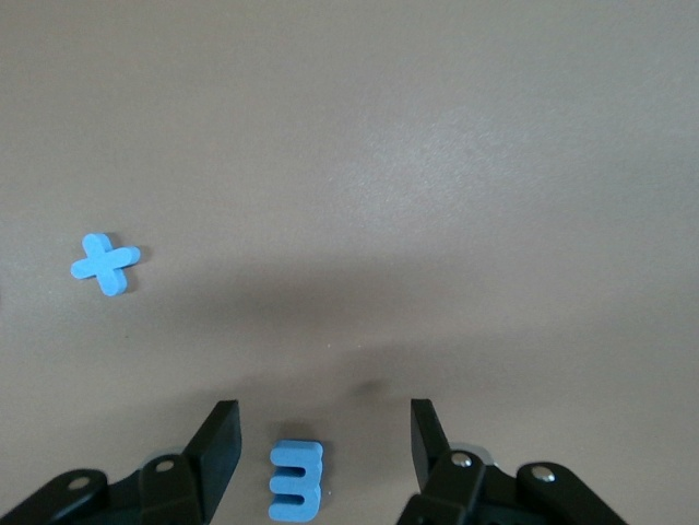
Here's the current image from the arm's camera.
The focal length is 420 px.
The blue plus near (105, 261): lateral and vertical shift needed to align the TCP?
A. right 10.1 centimeters, up 5.7 centimeters
B. right 10.1 centimeters, down 5.7 centimeters
C. left 10.1 centimeters, up 5.7 centimeters
D. left 10.1 centimeters, down 5.7 centimeters
Answer: C
